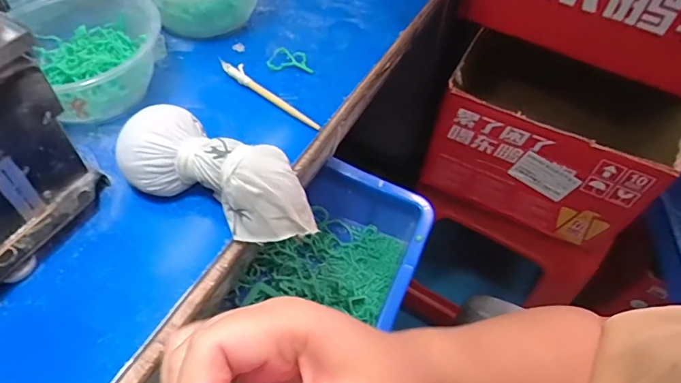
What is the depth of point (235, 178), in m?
0.303
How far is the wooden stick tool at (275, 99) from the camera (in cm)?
40.4
